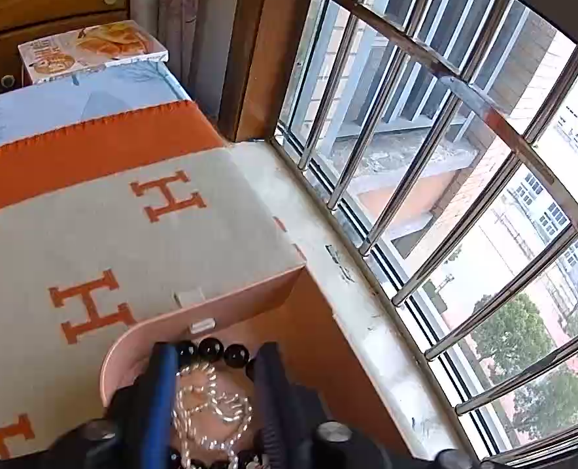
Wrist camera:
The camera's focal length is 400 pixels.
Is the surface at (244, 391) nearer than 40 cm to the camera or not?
yes
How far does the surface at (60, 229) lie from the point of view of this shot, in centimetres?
I'd say 25.9 cm.
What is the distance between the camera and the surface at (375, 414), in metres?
I'd estimate 0.205 m.
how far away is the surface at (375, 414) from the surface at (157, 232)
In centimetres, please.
Estimated: 19.3 cm.
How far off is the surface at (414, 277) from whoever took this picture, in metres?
Close to 0.673 m.
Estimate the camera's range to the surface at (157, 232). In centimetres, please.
28.1 cm from the camera.
